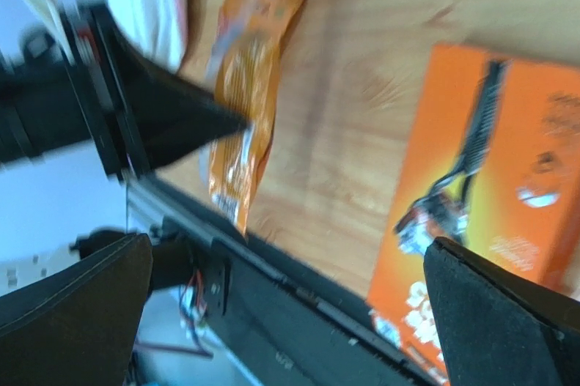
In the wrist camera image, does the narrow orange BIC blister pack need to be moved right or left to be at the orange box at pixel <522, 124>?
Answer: right
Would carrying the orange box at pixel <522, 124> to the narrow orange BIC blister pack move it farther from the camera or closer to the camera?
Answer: farther
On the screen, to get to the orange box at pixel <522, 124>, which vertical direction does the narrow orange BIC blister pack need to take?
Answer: down
